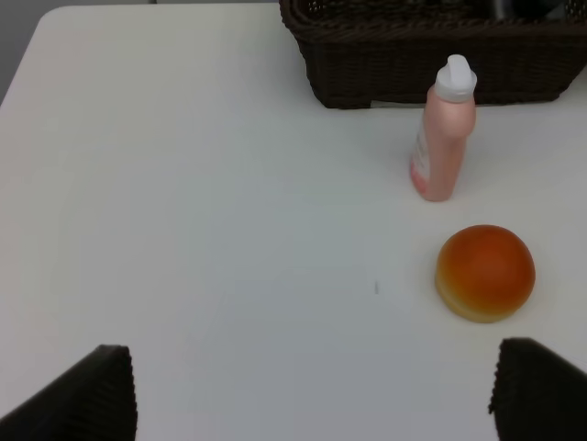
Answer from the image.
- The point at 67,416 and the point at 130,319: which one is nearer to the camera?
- The point at 67,416.
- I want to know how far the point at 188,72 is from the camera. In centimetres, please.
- Depth: 57.6cm.
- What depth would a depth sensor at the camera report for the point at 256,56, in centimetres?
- Approximately 58.9cm.
